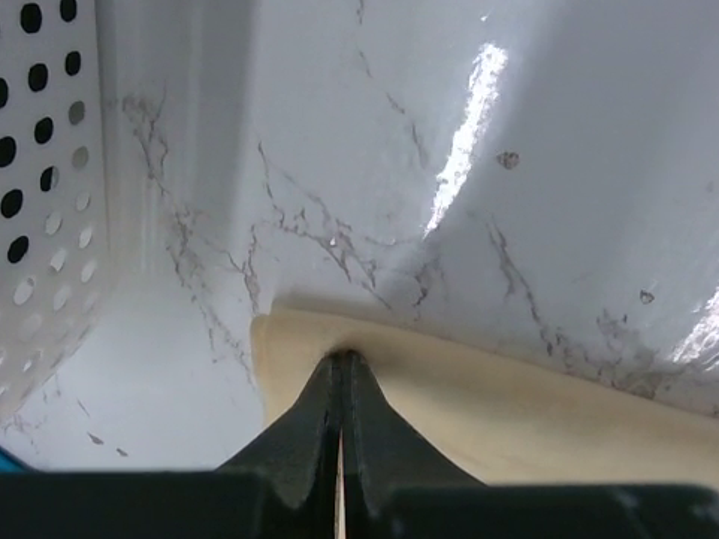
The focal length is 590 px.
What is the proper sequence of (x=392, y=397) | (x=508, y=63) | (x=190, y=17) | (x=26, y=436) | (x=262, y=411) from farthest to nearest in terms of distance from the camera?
(x=26, y=436) → (x=262, y=411) → (x=392, y=397) → (x=190, y=17) → (x=508, y=63)

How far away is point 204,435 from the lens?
0.657 ft

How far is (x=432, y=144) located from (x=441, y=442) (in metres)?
0.080

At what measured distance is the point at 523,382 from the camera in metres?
0.137

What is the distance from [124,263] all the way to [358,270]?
7.9cm

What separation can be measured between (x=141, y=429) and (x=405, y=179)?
0.148 meters

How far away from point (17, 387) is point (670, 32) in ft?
0.519

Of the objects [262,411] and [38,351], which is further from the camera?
[262,411]

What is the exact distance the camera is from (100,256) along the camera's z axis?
6.39 inches

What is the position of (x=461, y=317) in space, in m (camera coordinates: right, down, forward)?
(0.024, 0.011, 0.138)

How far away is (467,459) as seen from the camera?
0.508 ft

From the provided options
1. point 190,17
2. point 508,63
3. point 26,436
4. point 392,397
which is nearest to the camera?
point 508,63

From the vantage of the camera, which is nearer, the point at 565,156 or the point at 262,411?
the point at 565,156

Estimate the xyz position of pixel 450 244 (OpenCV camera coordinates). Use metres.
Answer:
(0.020, -0.006, 0.131)

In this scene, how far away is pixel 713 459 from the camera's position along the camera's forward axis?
127mm

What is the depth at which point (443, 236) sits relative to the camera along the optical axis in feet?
0.430

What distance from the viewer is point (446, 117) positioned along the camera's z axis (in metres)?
0.119

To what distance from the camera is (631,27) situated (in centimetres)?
10.1

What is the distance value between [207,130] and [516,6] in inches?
3.02

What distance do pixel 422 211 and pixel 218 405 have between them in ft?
0.333

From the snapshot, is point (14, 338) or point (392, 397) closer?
point (14, 338)

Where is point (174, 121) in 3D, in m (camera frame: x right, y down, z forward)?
(-0.046, -0.037, 0.147)

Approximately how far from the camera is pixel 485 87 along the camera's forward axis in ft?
0.374
